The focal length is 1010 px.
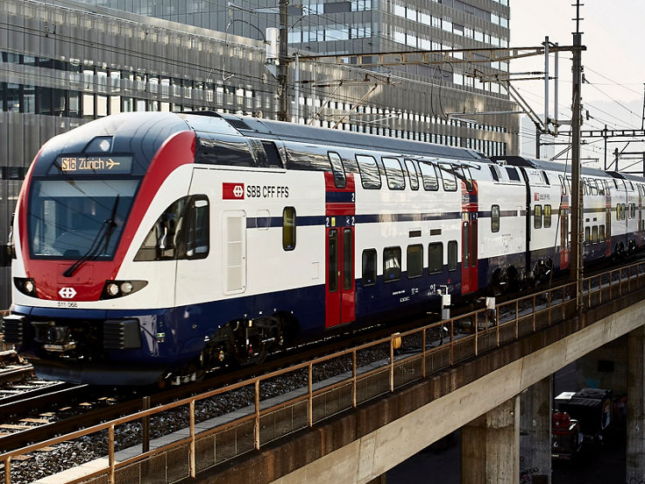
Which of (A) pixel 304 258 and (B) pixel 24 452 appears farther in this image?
(A) pixel 304 258

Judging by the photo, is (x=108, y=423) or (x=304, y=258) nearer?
(x=108, y=423)

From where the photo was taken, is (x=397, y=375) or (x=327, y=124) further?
(x=327, y=124)

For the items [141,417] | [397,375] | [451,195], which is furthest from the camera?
[451,195]

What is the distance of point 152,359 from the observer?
13.9 metres

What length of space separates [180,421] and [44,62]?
27354mm

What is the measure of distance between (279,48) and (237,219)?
11.4 m

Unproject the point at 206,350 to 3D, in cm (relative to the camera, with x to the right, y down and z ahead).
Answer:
(-176, 163, 1527)

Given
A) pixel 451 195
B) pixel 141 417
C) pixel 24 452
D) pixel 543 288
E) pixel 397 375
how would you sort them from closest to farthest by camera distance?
pixel 24 452
pixel 141 417
pixel 397 375
pixel 451 195
pixel 543 288

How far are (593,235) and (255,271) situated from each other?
88.4 feet

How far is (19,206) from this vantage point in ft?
48.7

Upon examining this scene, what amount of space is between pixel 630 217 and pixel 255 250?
1397 inches

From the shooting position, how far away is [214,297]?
15.2 m

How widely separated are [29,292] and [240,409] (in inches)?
142

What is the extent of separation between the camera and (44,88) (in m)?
37.0

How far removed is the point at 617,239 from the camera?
149 feet

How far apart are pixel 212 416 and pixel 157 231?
2.73 metres

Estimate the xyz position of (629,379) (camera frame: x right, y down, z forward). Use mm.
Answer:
(12465, 5567, 41858)

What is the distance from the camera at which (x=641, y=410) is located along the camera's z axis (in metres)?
41.1

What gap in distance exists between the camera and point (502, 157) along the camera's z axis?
32701 millimetres

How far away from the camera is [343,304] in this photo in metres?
19.6

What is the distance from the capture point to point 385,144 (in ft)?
74.3

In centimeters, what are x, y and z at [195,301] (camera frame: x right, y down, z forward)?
(-185, 86, 1473)
